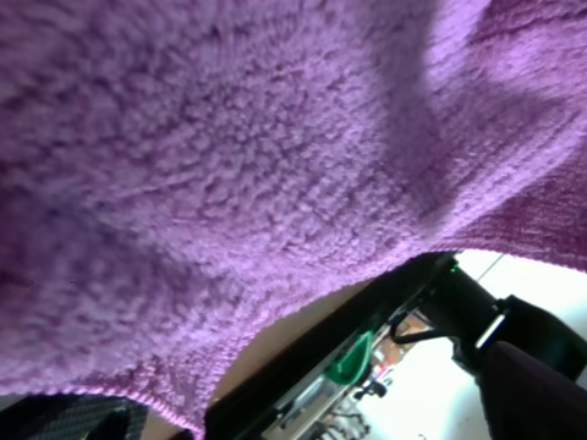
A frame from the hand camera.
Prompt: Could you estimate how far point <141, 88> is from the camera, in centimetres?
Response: About 5.4 centimetres.

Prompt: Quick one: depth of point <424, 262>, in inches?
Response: About 13.9 inches.

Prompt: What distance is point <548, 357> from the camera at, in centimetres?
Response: About 32.6 centimetres.

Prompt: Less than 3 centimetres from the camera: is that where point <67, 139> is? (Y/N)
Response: N.

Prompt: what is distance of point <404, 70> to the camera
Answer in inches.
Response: About 3.3 inches.

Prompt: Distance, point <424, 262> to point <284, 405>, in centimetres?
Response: About 18.1 centimetres.

